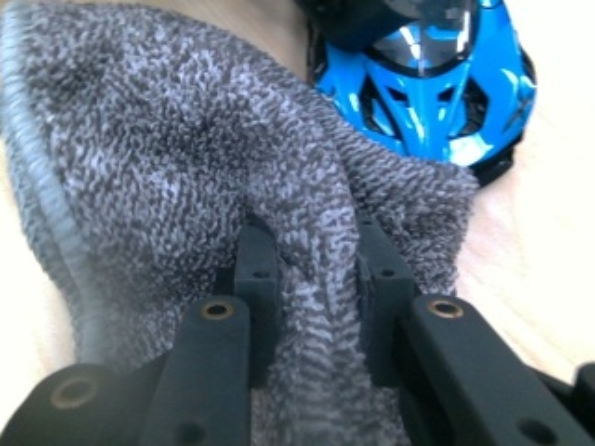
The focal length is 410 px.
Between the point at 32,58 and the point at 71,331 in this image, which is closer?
the point at 32,58

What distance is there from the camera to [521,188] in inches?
5.33

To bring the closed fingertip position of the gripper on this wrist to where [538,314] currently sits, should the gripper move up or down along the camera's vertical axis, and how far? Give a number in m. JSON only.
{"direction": "down", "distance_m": 0.020}

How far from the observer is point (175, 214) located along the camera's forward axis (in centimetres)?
9.0

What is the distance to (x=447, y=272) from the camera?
100 millimetres

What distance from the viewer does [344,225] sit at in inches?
3.34

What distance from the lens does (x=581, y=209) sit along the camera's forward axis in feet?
0.44

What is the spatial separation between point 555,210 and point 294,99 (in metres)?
0.09

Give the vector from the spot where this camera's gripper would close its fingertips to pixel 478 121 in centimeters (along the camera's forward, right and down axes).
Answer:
(0.9, 5.2, -3.6)

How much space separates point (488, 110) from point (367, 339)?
8.3cm

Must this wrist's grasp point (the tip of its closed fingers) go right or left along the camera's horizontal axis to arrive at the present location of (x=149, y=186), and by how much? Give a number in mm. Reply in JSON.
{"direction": "left", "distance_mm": 34}

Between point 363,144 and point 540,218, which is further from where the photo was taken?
point 540,218

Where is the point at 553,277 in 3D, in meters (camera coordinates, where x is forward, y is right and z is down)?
(0.123, 0.075, 0.016)

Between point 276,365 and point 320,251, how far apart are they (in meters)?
0.02

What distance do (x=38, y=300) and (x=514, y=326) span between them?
13.7cm

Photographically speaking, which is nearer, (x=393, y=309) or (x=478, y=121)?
(x=393, y=309)

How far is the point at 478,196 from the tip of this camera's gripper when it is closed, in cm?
6.2

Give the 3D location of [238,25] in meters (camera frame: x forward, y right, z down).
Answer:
(0.163, -0.024, -0.081)

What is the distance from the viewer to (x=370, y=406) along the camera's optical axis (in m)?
0.07

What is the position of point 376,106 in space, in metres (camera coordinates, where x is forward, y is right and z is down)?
(0.120, 0.023, -0.034)

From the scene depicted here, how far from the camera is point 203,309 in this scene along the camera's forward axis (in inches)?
2.72

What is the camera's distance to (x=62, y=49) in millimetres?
86

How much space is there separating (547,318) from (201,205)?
0.331 feet

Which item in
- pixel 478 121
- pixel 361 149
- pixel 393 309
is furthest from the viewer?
pixel 478 121

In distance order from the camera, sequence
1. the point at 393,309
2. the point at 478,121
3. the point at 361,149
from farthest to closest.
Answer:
the point at 478,121
the point at 361,149
the point at 393,309

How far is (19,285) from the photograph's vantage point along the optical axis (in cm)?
11.6

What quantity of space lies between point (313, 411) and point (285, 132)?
58mm
